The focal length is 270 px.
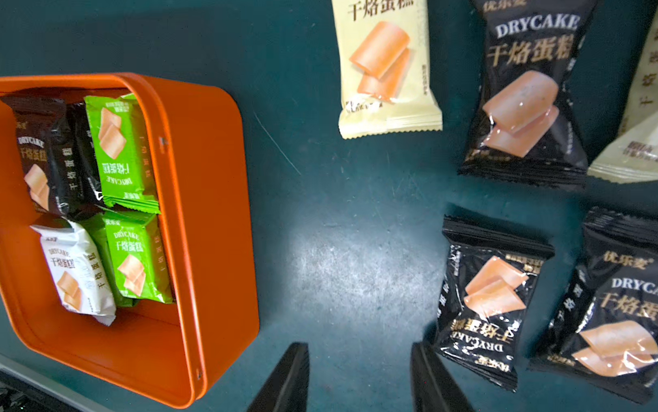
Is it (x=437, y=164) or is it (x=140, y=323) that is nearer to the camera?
(x=437, y=164)

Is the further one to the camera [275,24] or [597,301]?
[275,24]

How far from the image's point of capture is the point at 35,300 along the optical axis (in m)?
0.235

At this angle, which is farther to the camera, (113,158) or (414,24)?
(113,158)

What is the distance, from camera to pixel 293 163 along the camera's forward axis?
7.10 inches

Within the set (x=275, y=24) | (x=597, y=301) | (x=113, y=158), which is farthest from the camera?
(x=113, y=158)

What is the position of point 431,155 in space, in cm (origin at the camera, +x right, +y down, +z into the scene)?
(5.7, -2.6, 14.7)

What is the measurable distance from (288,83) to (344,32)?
0.157 feet

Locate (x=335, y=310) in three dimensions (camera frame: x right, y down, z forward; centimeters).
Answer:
(0.6, 6.9, 19.2)

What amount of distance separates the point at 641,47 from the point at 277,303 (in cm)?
23.9

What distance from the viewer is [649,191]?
114mm

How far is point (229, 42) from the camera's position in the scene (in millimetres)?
179

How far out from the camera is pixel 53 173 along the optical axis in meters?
0.203

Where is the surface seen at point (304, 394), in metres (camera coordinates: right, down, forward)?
(-0.008, 0.060, 0.094)

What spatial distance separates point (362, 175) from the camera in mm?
164

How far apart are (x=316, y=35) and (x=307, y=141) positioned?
5.6cm

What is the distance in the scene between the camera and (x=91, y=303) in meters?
0.225

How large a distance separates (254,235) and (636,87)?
21.8 cm

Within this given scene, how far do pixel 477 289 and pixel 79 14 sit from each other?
1.086 feet

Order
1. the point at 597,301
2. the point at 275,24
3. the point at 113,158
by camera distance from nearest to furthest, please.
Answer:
the point at 597,301 → the point at 275,24 → the point at 113,158

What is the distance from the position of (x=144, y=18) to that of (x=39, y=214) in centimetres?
16.6

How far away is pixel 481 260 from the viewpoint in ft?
0.440

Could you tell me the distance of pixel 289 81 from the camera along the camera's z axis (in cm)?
16.9
